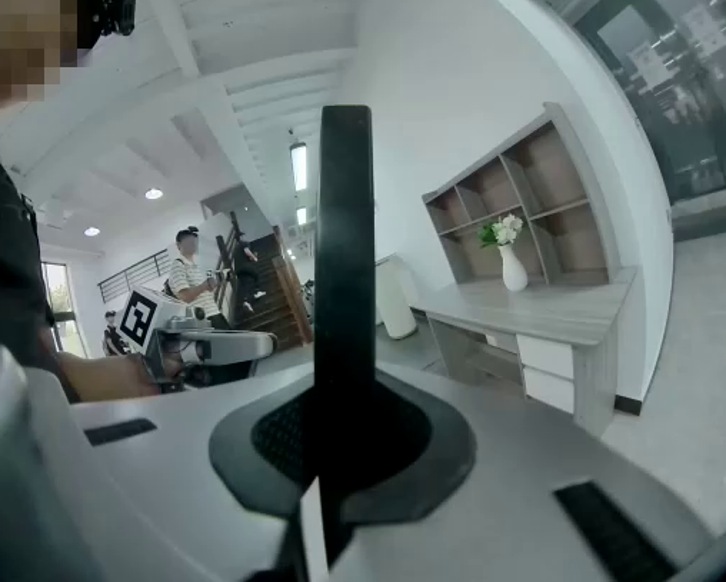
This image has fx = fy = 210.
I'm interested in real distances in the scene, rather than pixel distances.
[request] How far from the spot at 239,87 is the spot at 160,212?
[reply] around 5.06m
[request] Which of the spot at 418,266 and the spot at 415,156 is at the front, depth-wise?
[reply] the spot at 415,156
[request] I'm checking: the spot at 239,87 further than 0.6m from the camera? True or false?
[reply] true
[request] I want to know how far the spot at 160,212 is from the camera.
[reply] around 4.05m
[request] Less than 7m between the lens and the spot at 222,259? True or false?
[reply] true
